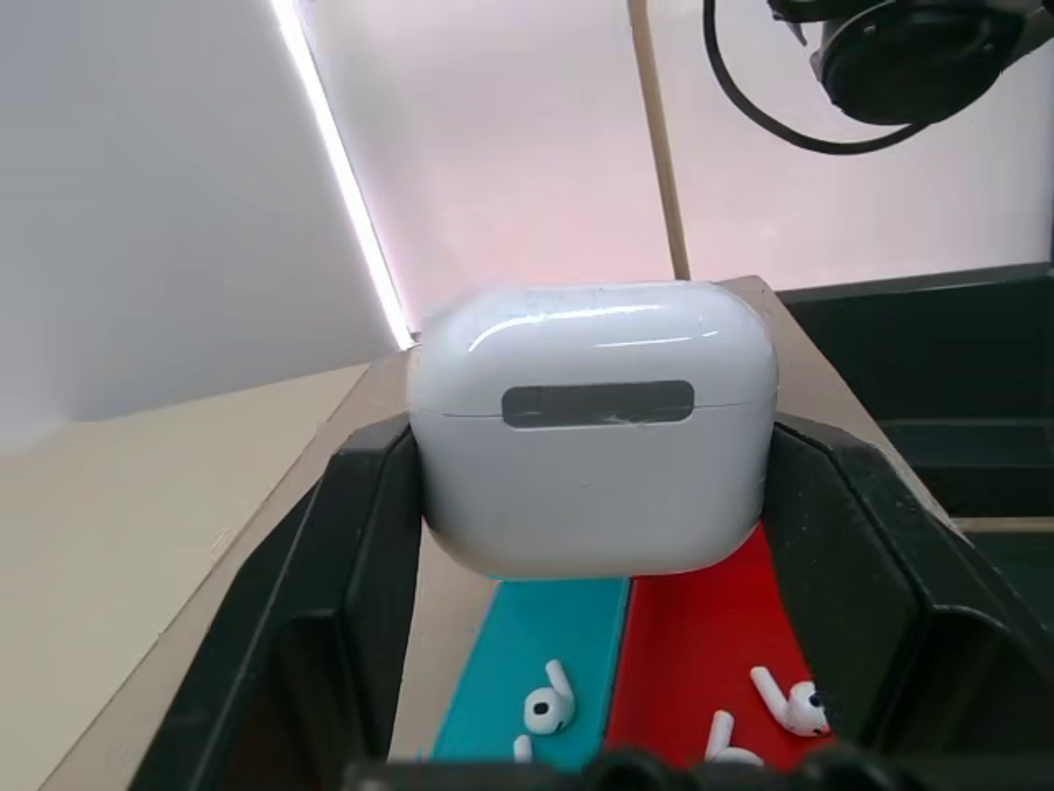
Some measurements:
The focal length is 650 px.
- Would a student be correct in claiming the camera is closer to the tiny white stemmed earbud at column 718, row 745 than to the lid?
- no
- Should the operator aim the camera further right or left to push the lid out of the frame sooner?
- left
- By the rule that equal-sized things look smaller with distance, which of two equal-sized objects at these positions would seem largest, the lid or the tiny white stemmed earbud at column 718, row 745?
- the lid
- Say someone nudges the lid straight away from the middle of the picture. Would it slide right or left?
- right
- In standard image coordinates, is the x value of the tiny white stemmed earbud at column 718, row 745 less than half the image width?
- no
